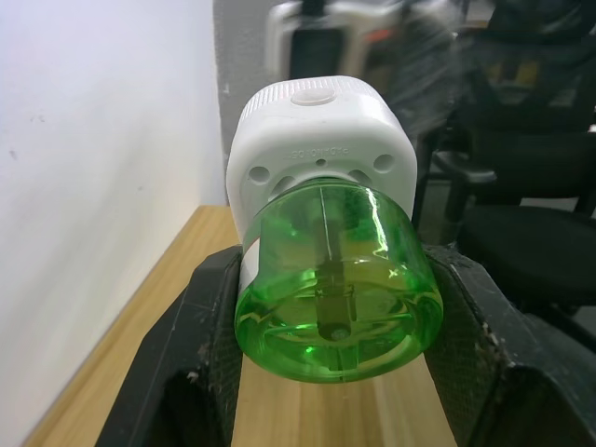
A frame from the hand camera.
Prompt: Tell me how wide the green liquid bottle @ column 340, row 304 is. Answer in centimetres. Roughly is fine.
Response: 4 centimetres.

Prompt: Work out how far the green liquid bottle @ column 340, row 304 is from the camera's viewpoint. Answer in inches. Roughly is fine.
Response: 3 inches.

